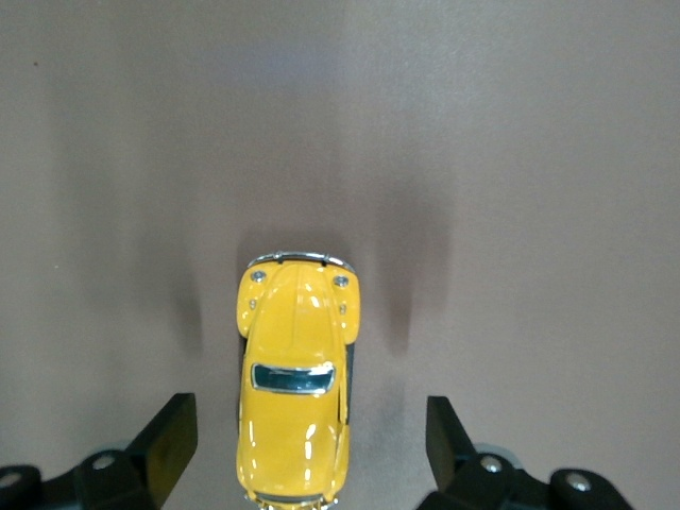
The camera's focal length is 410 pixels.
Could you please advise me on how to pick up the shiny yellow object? Please hold it gently by its two long sides so that its glossy finish isn't scratched.
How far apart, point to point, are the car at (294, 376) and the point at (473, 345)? about 81 mm
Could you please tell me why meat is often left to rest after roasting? Resting lets the juices settle back through the meat, so less is lost when it is carved.
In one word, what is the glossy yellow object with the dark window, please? Car
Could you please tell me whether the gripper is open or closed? It is open.
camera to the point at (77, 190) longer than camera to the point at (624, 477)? nope
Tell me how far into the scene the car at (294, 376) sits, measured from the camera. about 138 mm
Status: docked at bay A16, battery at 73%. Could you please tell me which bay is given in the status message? The status message gives bay A16.
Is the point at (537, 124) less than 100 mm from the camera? nope
